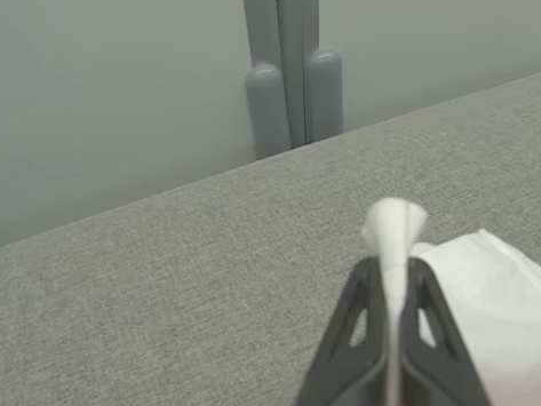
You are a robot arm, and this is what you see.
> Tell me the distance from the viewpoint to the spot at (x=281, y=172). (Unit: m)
approximately 0.316 m
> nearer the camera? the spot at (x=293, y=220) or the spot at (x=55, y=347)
the spot at (x=55, y=347)
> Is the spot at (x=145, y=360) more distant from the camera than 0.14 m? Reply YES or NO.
YES
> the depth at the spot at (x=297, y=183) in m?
approximately 0.307 m
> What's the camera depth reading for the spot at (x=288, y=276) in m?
approximately 0.257 m
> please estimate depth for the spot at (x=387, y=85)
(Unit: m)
approximately 0.662 m
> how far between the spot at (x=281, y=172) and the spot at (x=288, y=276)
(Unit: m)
approximately 0.078 m
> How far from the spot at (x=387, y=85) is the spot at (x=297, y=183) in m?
approximately 0.397 m
